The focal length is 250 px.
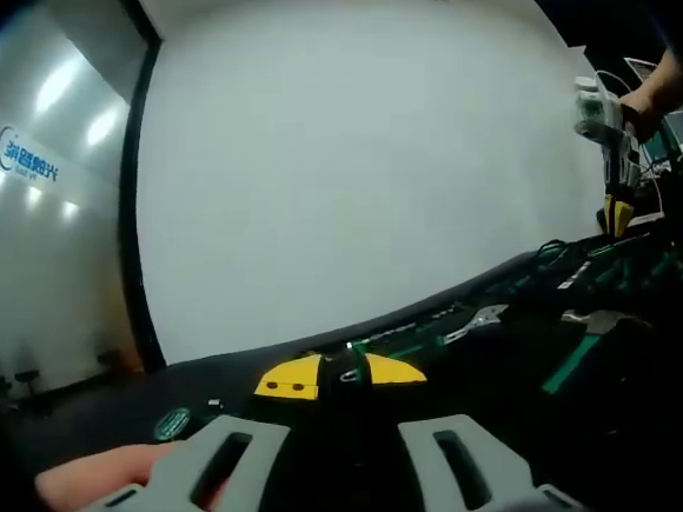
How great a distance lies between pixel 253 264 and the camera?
63.3 centimetres

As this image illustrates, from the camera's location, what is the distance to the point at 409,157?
694 millimetres

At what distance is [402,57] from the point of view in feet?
2.434

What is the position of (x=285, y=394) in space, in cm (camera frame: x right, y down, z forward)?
(-1.9, 4.9, 7.7)

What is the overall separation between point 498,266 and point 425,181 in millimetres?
347

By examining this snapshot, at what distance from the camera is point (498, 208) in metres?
0.706

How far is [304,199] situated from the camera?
658mm

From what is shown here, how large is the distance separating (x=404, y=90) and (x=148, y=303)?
111.1cm

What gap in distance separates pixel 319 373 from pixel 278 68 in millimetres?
968

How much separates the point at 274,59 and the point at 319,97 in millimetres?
286

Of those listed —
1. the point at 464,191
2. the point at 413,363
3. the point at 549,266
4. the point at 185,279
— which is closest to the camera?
the point at 413,363

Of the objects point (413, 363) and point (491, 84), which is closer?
point (413, 363)

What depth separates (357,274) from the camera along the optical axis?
65.1 cm

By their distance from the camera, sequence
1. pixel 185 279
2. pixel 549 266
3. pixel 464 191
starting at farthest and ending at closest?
1. pixel 464 191
2. pixel 185 279
3. pixel 549 266

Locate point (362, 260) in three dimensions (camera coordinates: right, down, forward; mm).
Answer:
(54, 12, 656)

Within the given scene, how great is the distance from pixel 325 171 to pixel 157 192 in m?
0.555

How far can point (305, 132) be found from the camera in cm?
67.7

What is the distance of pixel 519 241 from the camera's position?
2.309ft

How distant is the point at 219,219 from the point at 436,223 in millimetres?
619

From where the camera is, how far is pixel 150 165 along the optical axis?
2.067ft

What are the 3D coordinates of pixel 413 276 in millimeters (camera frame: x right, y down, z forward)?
(198, 56, 663)

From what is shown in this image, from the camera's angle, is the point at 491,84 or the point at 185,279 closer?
the point at 185,279

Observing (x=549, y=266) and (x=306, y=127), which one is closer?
(x=549, y=266)
